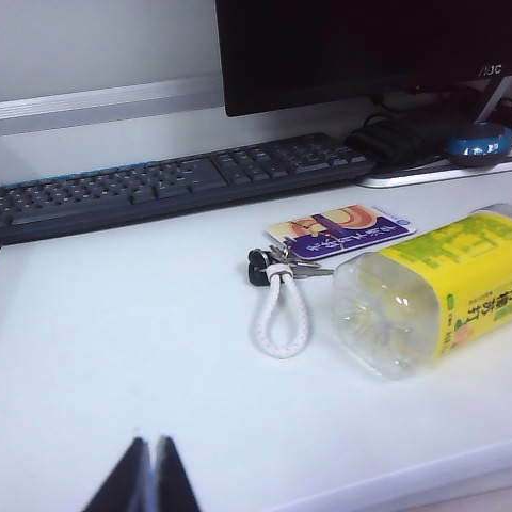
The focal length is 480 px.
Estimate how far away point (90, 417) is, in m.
0.259
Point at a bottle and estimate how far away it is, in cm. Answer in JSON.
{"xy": [413, 299], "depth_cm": 23.2}
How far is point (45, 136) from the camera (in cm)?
56.7
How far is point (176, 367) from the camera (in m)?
0.286
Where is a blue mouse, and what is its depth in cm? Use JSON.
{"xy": [479, 144], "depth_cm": 47.1}
